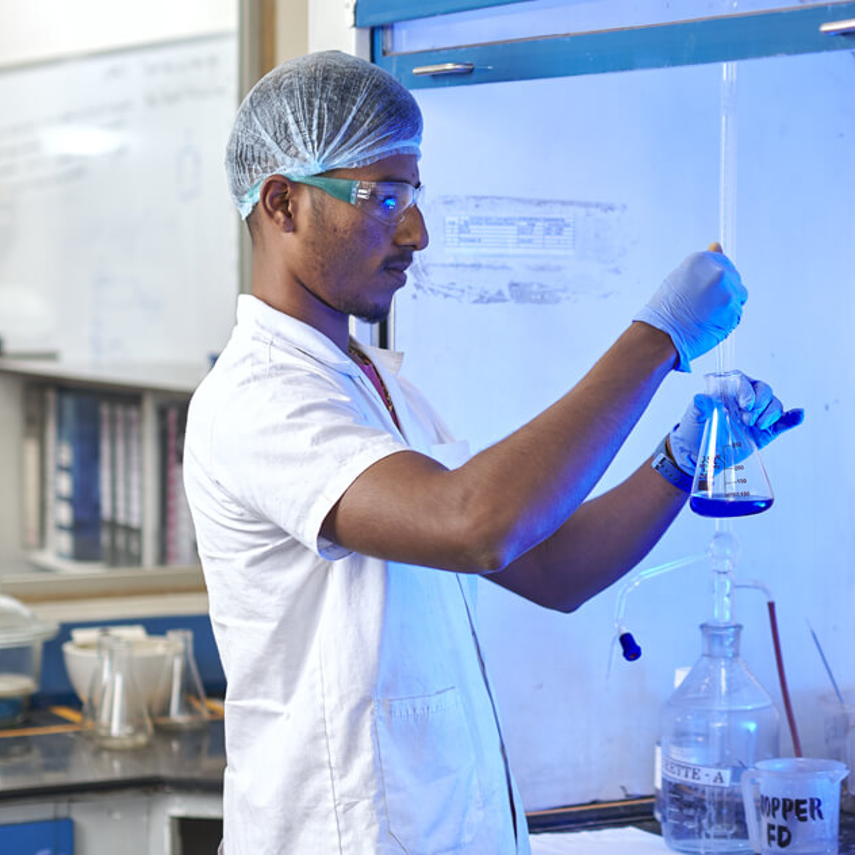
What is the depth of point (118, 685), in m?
2.54
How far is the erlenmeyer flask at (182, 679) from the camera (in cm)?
267.4
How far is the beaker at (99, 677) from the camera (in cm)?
260.4
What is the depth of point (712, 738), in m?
1.98
